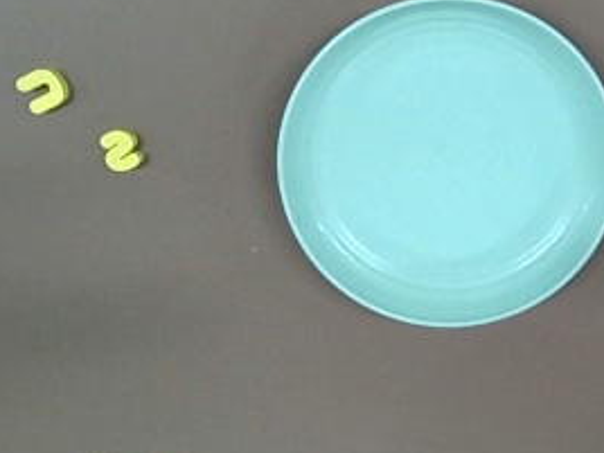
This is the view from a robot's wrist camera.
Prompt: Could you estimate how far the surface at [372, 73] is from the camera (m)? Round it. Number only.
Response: 0.50

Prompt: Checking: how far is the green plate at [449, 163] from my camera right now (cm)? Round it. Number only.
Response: 52

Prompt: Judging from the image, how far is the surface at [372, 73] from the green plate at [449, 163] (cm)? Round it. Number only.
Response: 7

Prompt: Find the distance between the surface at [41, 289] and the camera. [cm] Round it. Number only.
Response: 59

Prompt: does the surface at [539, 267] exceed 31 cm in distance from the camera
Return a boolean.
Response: True

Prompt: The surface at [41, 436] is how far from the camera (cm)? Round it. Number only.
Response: 62

